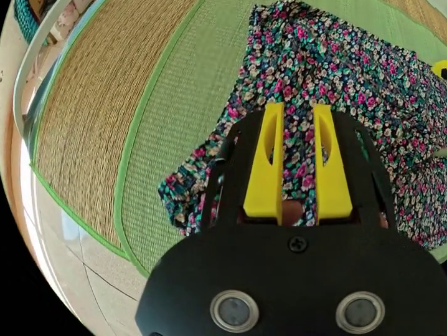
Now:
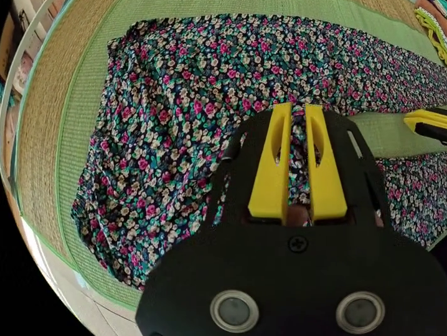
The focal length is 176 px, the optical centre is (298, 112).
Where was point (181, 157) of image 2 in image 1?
hidden
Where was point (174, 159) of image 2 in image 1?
hidden
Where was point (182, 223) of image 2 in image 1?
hidden
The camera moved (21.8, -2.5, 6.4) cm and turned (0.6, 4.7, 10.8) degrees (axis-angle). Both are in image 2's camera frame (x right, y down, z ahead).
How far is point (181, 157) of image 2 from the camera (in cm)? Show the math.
Match in image 1: hidden, so can't triangulate
Estimated depth ≈ 22.1 cm
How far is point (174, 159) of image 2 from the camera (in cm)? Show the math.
Match in image 1: hidden, so can't triangulate
Estimated depth ≈ 21.6 cm
